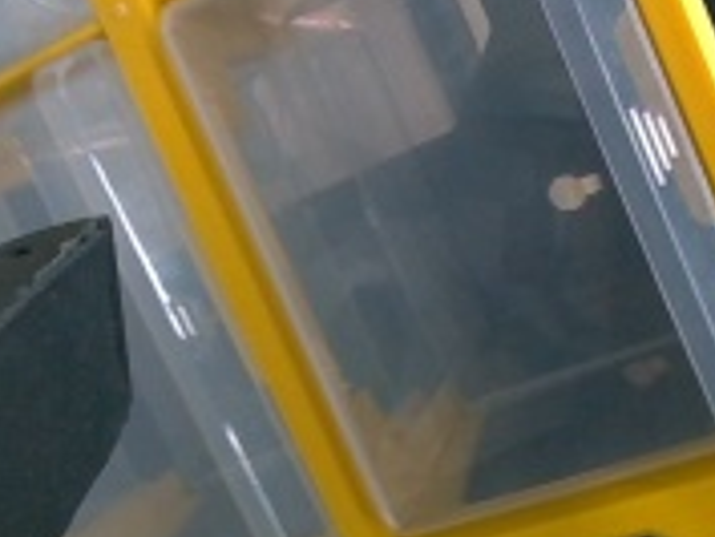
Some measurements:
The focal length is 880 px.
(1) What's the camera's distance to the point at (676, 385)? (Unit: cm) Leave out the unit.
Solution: 15
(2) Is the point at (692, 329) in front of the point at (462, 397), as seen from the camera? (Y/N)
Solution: Y
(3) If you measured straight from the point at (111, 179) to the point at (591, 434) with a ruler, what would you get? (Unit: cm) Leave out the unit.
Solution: 10
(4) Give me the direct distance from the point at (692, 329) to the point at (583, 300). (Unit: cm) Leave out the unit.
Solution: 2
